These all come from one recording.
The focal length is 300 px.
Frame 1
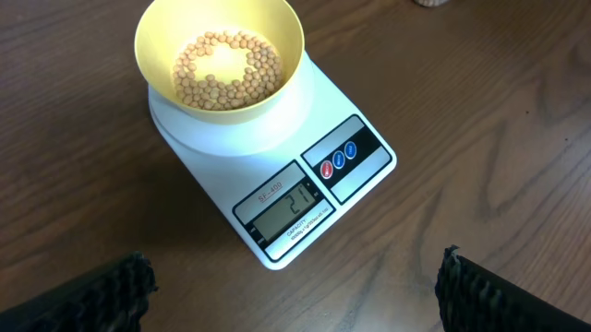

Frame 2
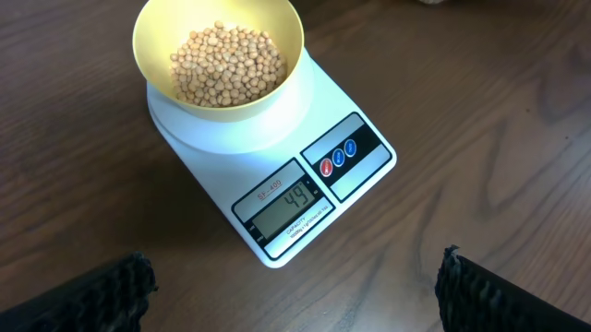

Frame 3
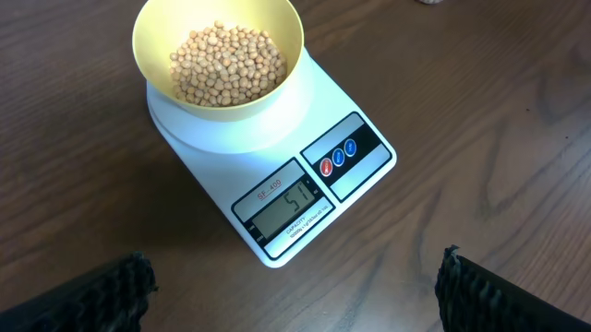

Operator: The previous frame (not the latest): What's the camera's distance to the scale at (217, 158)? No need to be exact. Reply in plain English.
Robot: The camera sees the scale at (217, 158) at a depth of 10 inches.
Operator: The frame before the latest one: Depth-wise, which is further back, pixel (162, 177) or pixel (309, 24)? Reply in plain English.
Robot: Of pixel (162, 177) and pixel (309, 24), the one sitting further away is pixel (309, 24).
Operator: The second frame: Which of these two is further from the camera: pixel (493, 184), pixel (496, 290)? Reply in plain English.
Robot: Of pixel (493, 184) and pixel (496, 290), the one with the larger depth is pixel (493, 184).
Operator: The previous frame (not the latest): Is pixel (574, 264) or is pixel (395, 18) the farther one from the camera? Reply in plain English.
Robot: Of pixel (574, 264) and pixel (395, 18), the one farther from the camera is pixel (395, 18).
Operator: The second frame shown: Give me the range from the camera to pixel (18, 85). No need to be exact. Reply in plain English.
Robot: By my estimate, pixel (18, 85) is 11 inches from the camera.
